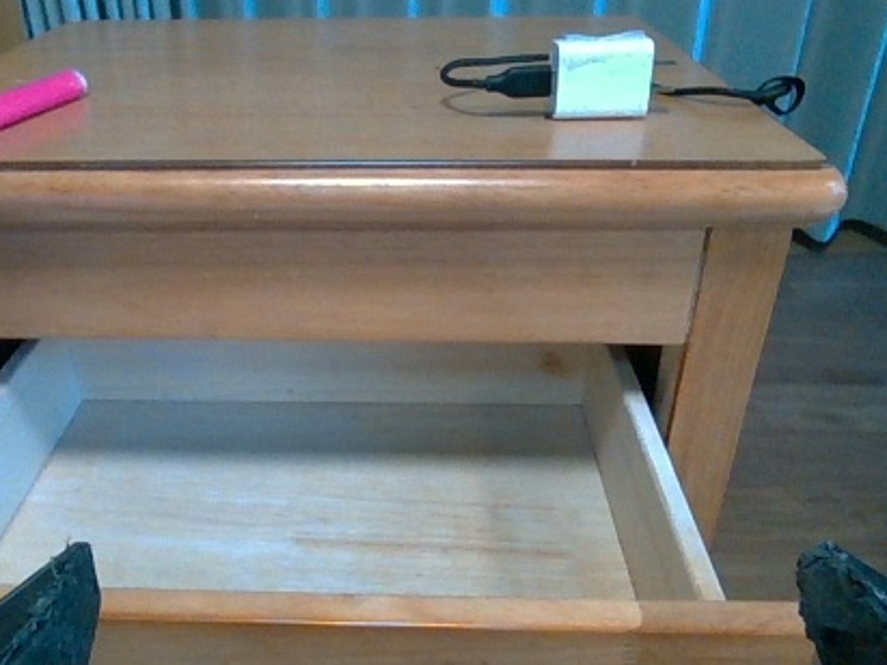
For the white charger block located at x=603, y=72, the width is 4.8 centimeters.
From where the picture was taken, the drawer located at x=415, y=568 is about 44.4 centimeters away.
